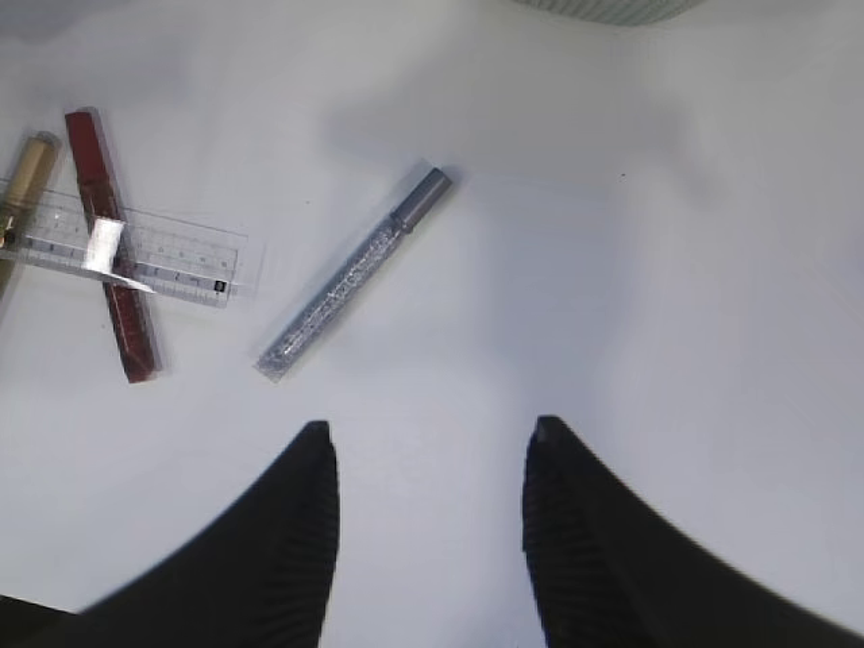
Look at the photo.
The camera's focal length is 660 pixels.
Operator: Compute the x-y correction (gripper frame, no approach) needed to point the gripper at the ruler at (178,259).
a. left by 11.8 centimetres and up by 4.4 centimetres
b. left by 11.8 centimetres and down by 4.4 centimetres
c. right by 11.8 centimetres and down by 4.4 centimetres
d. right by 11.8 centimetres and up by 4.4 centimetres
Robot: b.
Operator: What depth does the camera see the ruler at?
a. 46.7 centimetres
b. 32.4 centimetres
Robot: b.
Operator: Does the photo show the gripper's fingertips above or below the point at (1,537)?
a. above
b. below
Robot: a.
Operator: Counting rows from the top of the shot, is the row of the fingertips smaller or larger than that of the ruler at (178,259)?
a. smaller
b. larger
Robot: b.
